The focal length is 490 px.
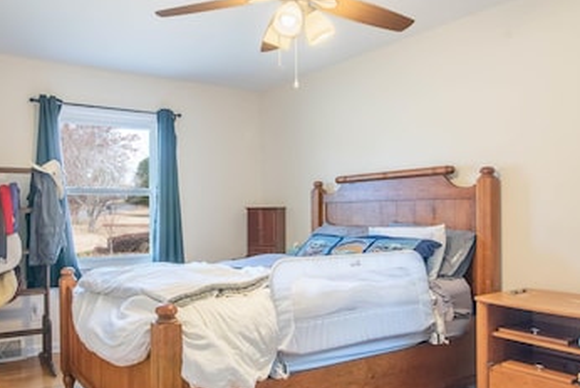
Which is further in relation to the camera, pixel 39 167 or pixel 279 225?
pixel 279 225

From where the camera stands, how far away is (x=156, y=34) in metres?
3.39

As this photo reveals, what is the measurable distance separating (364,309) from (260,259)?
3.97ft

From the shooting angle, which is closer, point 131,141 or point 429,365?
point 429,365

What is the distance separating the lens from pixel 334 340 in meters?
2.36

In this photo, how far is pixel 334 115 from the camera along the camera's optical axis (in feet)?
14.2

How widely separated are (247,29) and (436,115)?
1446mm

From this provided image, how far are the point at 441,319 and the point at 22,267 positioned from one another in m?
3.08

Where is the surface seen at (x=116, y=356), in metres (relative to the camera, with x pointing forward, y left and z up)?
(2.00, 0.75, -0.70)

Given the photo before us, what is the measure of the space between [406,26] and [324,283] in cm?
134

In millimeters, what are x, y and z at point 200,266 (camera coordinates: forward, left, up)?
(2818, 541, -428)

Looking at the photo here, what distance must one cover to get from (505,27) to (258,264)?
214 cm

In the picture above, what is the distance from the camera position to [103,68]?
413 cm

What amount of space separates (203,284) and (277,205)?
9.36ft

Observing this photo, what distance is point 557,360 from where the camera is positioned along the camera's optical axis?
286 centimetres

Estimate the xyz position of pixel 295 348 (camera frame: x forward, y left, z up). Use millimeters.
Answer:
(2204, -17, -701)

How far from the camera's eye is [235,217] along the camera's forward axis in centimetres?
502

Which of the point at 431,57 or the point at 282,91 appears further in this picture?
the point at 282,91

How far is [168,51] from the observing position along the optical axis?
3757 mm

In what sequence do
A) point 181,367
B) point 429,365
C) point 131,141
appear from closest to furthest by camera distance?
1. point 181,367
2. point 429,365
3. point 131,141

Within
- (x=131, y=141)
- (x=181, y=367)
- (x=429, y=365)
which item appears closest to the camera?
(x=181, y=367)

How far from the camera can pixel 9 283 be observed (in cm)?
319

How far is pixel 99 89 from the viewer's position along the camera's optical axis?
4.17 meters
